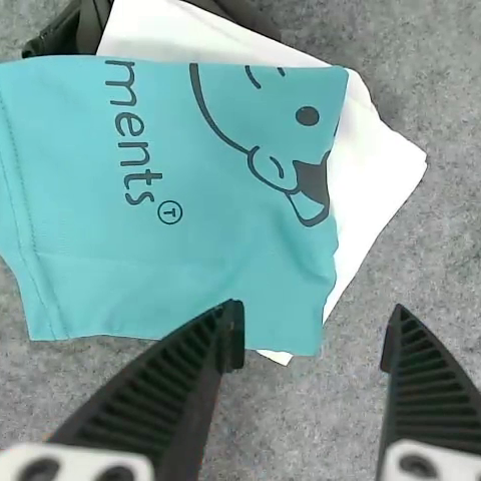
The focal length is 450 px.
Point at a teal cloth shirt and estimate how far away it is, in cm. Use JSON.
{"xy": [156, 190], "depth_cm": 21.3}
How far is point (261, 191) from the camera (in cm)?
21.4
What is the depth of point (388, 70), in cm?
25.8
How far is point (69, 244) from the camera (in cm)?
21.4
